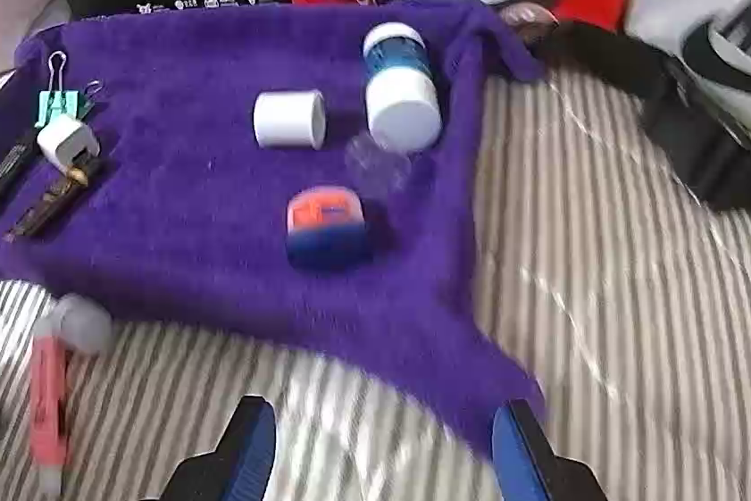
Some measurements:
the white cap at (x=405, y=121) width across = 3.5 centimeters.
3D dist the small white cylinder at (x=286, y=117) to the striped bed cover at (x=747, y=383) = 25.3 centimeters.
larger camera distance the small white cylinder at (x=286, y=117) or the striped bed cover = The small white cylinder.
